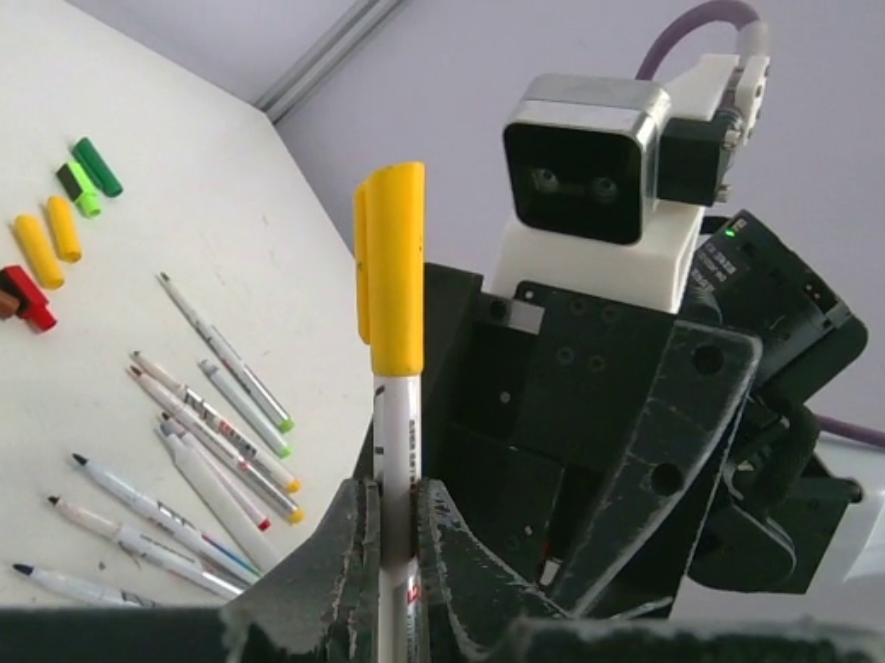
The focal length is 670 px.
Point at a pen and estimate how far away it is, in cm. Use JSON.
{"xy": [208, 333], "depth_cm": 44.7}
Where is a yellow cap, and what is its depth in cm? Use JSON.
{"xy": [28, 229], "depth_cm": 35.7}
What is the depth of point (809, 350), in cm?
24.4
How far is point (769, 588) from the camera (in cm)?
27.6
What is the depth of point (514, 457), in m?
0.205
